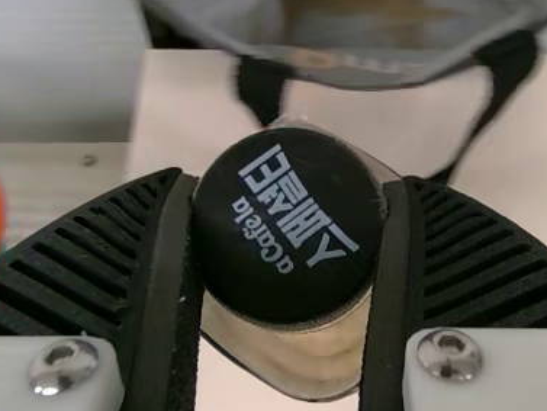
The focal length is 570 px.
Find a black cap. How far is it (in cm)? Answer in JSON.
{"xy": [290, 205], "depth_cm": 10.9}
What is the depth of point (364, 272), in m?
0.106
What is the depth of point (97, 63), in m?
0.724
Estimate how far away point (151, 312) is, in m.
0.084
